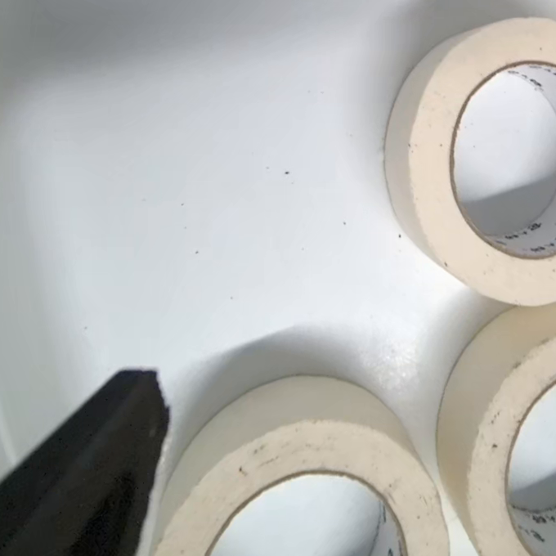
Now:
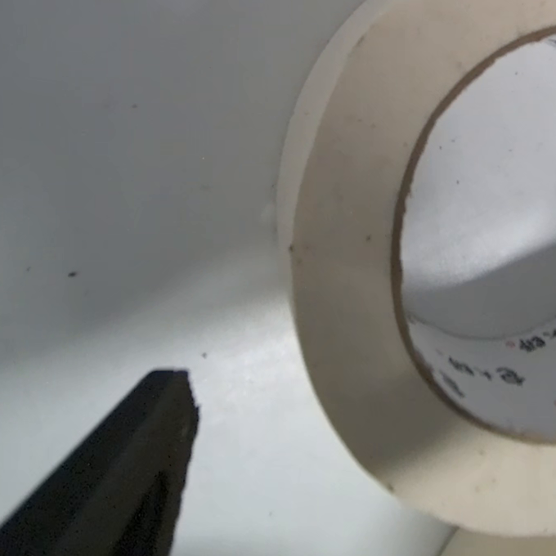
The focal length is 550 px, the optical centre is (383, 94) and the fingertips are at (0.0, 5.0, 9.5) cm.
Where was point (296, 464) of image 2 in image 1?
[388, 287]
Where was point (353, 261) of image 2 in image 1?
[435, 154]
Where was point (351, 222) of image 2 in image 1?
[434, 137]
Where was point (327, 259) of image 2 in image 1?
[427, 153]
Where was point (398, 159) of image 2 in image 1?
[454, 112]
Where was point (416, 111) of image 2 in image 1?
[462, 92]
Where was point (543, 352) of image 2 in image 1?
[517, 239]
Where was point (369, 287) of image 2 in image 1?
[444, 168]
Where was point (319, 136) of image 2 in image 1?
[420, 98]
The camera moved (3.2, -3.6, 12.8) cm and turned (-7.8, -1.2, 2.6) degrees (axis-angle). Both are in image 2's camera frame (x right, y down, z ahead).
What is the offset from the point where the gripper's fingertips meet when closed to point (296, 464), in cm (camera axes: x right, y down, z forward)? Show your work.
Same point in image 1: (388, 287)
Lens distortion: small
With the camera's turn undone = (388, 287) rotated by (7.8, 1.2, -2.6) degrees = (406, 206)
Disparity in y = 206 − 464 = -258 px
Pixels from centre = 206 − 94 = 112 px
Depth = (focal length × move down − pixels from centre × move ahead) ÷ disparity = (550 × (-3.6) − 112 × 12.8) ÷ (-258) = (-1980 − 1433.6) ÷ (-258) = -3413.6 ÷ (-258) = 13.2 cm
Right of the camera ≈ -2.1 cm
Down from the camera ≈ 8.3 cm
Offset = (right, down, depth) − fingertips = (-2.1, 8.3, 13.2) − (0.0, 5.0, 9.5) = (-2.1, 3.3, 3.7) cm
Would the fingertips close on that exact spot? no
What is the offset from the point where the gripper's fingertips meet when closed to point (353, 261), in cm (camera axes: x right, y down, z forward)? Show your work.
Same point in image 1: (435, 154)
Lens distortion: small
With the camera's turn undone = (435, 154) rotated by (7.8, 1.2, -2.6) degrees = (447, 76)
Disparity in y = 76 − 261 = -185 px
Pixels from centre = 76 − 94 = -18 px
Depth = (focal length × move down − pixels from centre × move ahead) ÷ disparity = (550 × (-3.6) − (-18) × 12.8) ÷ (-185) = (-1980 − (-230.4)) ÷ (-185) = -1749.6 ÷ (-185) = 9.5 cm
Right of the camera ≈ -0.5 cm
Down from the camera ≈ 2.7 cm
Offset = (right, down, depth) − fingertips = (-0.5, 2.7, 9.5) − (0.0, 5.0, 9.5) = (-0.5, -2.3, 0.0) cm
Would the fingertips close on that exact spot? no
